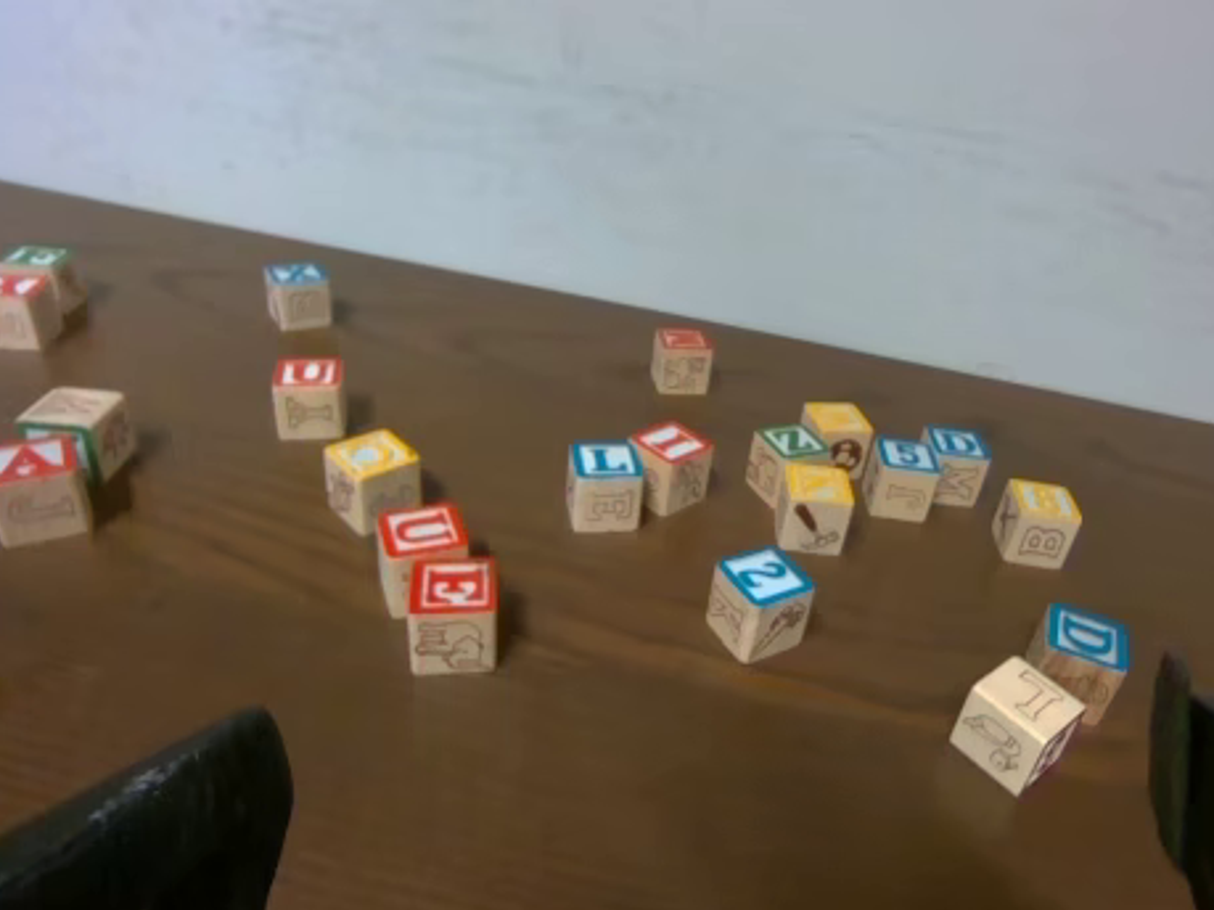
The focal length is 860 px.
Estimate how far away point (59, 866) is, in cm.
6.1
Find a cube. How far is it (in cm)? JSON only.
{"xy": [371, 466], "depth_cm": 36.0}
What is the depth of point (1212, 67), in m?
0.494
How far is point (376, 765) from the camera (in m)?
0.277
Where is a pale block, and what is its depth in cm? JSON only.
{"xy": [1035, 519], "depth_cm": 41.2}
